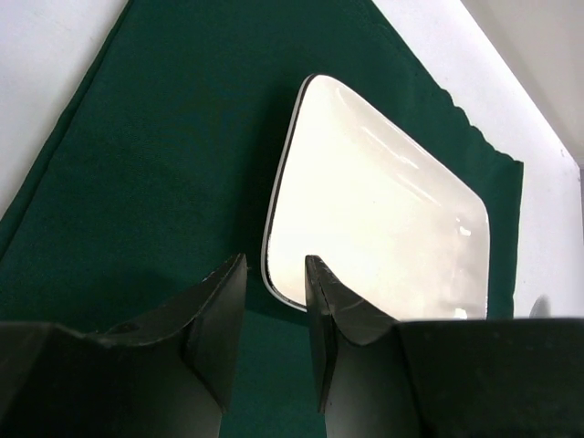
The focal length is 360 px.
<question>gripper axis vs the green placemat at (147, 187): inside 3 cm?</question>
<answer>no</answer>
<question>What lateral correction lines the TCP up with the glossy cream rounded-rectangle plate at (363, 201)? (Unit: centimeters)</question>
<answer>right 5.8 cm</answer>
<question>How far must you still advance to be level with the glossy cream rounded-rectangle plate? (Unit: centimeters)</question>
<answer>10.1 cm</answer>
<question>What's the approach-axis offset to the green placemat from the fingertips? (Unit: centimeters)</question>
<answer>4.7 cm</answer>
